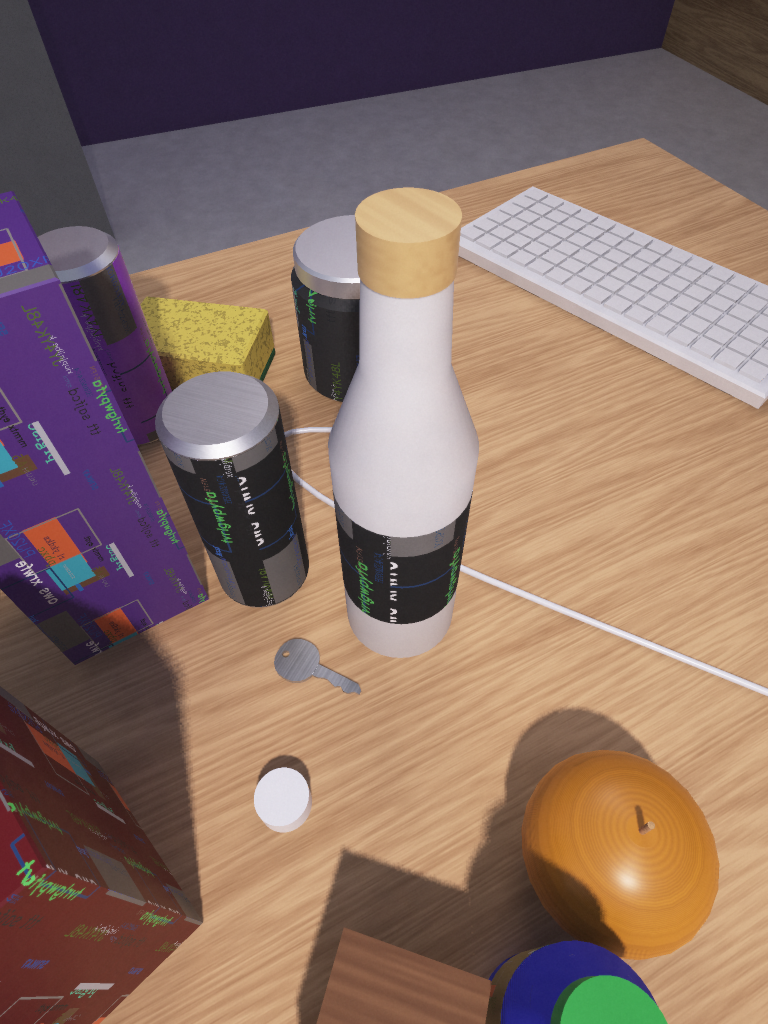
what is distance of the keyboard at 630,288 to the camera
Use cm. The camera is 52cm from the keyboard at 630,288.
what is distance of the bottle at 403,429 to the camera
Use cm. The camera is 22cm from the bottle at 403,429.
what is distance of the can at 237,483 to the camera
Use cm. The camera is 27cm from the can at 237,483.
